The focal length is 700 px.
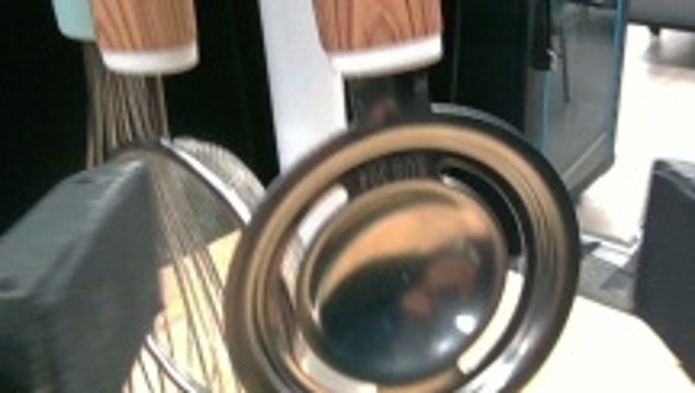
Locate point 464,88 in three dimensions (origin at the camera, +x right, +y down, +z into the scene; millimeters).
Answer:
(265, -244, 1572)

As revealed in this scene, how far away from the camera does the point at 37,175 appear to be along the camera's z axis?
117.3 centimetres

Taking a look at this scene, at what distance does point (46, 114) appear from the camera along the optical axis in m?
1.155

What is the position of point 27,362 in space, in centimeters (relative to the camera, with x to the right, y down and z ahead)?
(-3.1, 1.6, 6.9)

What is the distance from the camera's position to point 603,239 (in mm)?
1889

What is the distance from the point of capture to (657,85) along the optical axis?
116.85 inches

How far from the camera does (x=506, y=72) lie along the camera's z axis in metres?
1.528

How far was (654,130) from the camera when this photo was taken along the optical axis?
2.544 meters

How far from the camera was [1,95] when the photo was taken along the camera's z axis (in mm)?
1089

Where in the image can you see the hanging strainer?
(403, 278)

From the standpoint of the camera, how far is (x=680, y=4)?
2942 mm
